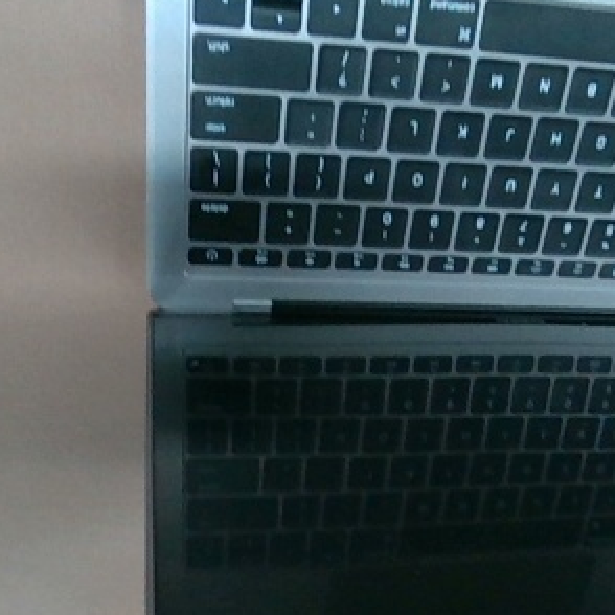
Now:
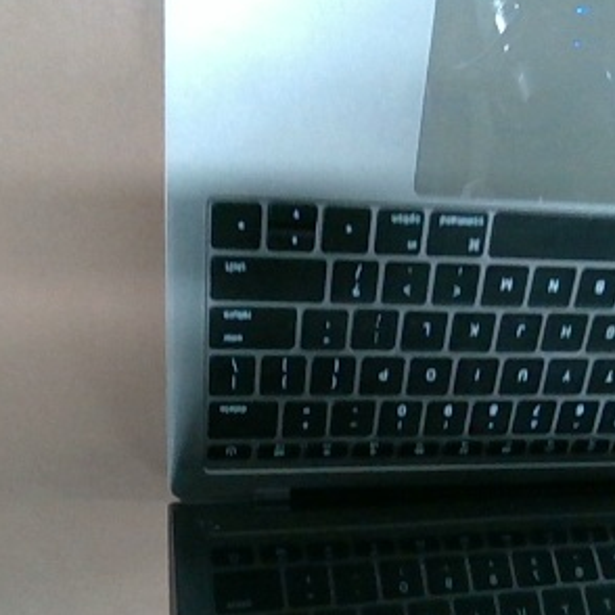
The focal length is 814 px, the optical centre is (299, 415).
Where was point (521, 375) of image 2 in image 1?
[509, 185]
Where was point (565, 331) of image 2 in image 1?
[555, 138]
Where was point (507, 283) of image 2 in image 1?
[497, 80]
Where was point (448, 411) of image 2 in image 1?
[434, 221]
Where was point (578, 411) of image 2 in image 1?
[566, 228]
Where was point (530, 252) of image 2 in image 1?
[522, 46]
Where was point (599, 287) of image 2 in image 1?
[591, 90]
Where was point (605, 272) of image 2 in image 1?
[598, 74]
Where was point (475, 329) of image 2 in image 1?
[464, 131]
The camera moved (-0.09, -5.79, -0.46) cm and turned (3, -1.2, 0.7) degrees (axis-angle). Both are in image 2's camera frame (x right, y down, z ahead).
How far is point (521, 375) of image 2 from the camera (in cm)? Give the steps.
Same point in image 1: (509, 185)
Lens distortion: small
With the camera's turn undone = (509, 185) rotated by (-3, 1.2, -0.7) degrees = (522, 227)
Shift in y = 227 − 375 = -148 px
Pixels from centre = 227 − 415 = -188 px
Depth = (focal length × move down − pixels from centre × move ahead) / shift = (814 × (-5.79) − (-188) × (-0.46)) / (-148) = (-4713.06 − 86.48) / (-148) = -4799.54 / (-148) = 32.4 cm
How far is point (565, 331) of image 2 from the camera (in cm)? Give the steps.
Same point in image 1: (555, 138)
Lens distortion: small
With the camera's turn undone = (555, 138) rotated by (-3, 1.2, -0.7) degrees = (566, 180)
Shift in y = 180 − 331 = -151 px
Pixels from centre = 180 − 415 = -235 px
Depth = (focal length × move down − pixels from centre × move ahead) / shift = (814 × (-5.79) − (-235) × (-0.46)) / (-151) = (-4713.06 − 108.1) / (-151) = -4821.16 / (-151) = 31.9 cm
